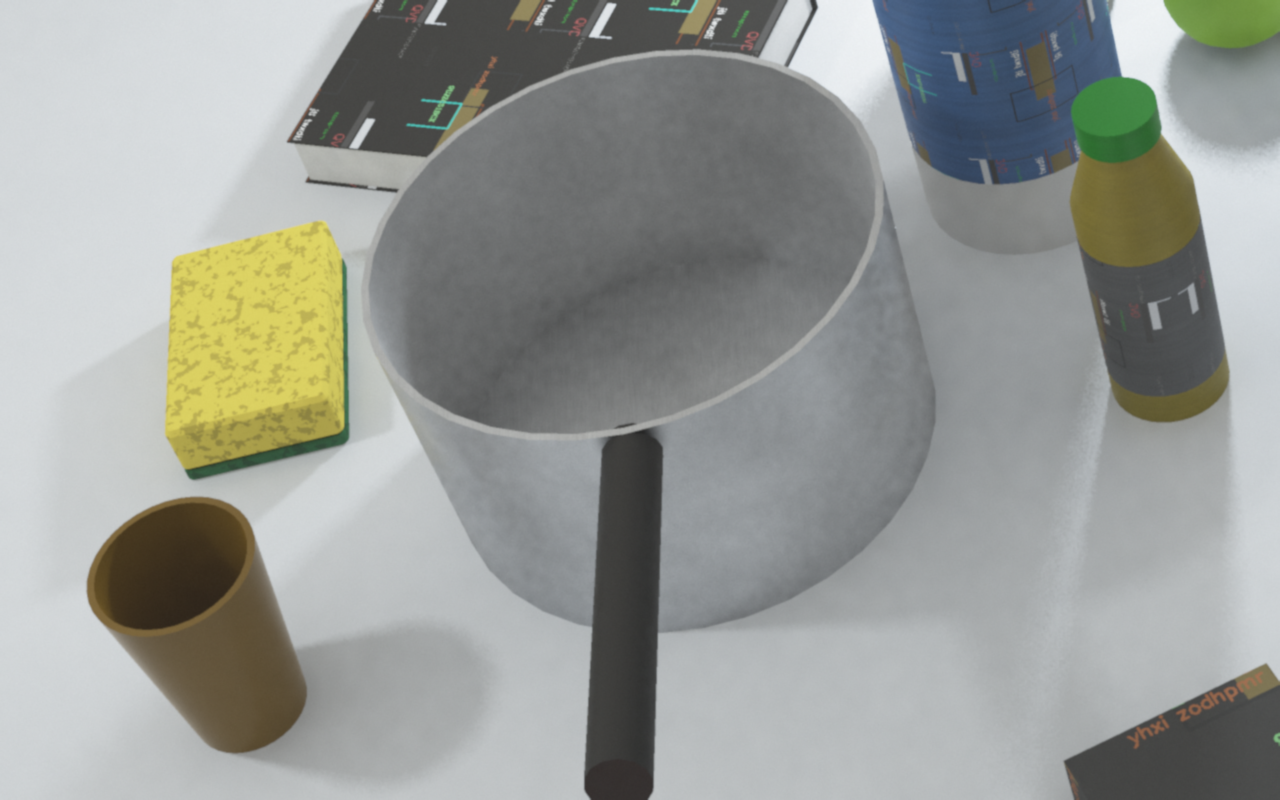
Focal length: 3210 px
Input: Find the distance between the cup at column 216, row 651 and the camera. Measure in centimeters. Return JSON.
Output: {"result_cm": 117}
Input: Compute the depth of the surface at column 170, row 421 in camera coordinates. Measure in centimeters. Return JSON.
Output: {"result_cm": 131}
Input: Estimate how far from the lens the pot at column 646, row 310 is. Measure in centimeters. Return JSON.
Output: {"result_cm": 132}
Input: Is the bottle at column 1145, row 256 in excess of 60 cm from the lens? Return JSON.
Output: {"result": true}
Input: Depth reading at the sponge at column 257, row 351, in centimeters? Return JSON.
Output: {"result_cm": 132}
Input: Now find how far the pot at column 646, row 310 is from the bottle at column 1145, row 256. Measure in centimeters. Return JSON.
Output: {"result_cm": 25}
Input: Which sits in front relative to the camera, the surface at column 1251, row 726 or the surface at column 589, row 409? Return JSON.
Output: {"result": "surface at column 1251, row 726"}
